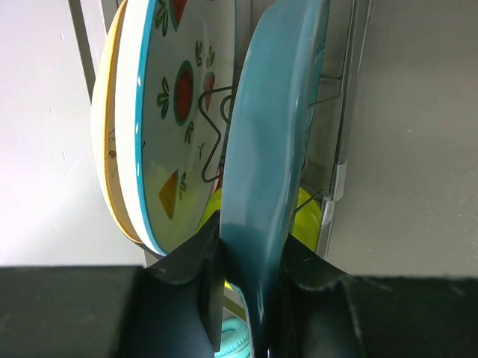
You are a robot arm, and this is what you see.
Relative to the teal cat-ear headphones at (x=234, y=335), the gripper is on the right.
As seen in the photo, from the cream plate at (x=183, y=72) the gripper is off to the right.
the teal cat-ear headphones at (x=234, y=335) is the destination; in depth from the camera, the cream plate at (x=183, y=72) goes farther
